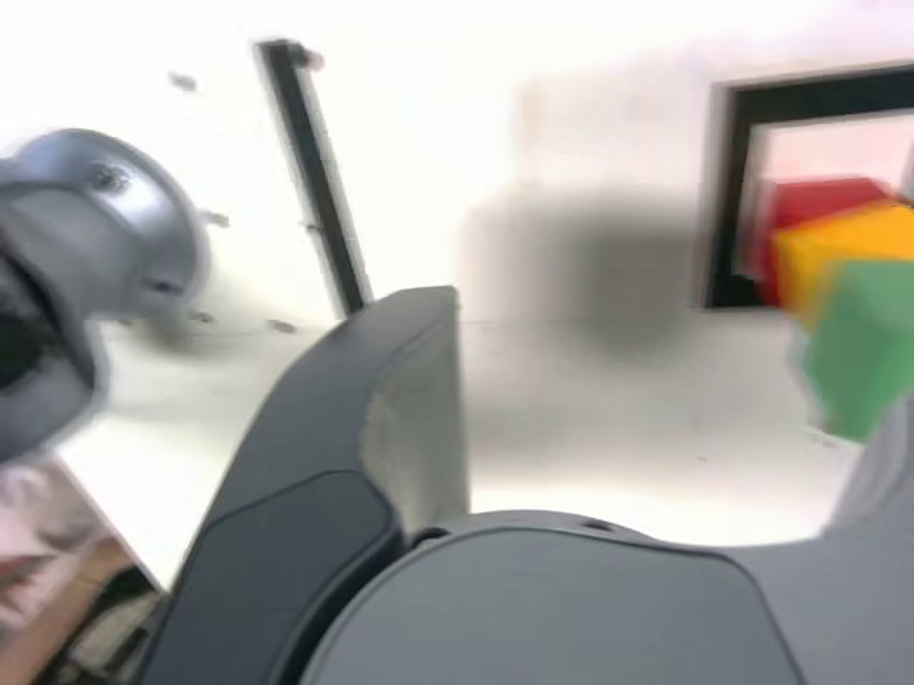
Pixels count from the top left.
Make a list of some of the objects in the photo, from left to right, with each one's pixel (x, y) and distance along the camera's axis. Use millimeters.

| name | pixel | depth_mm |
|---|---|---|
| black bar | [286, 63] | 241 |
| red cube | [787, 206] | 223 |
| yellow cube | [809, 254] | 198 |
| black square frame | [880, 89] | 210 |

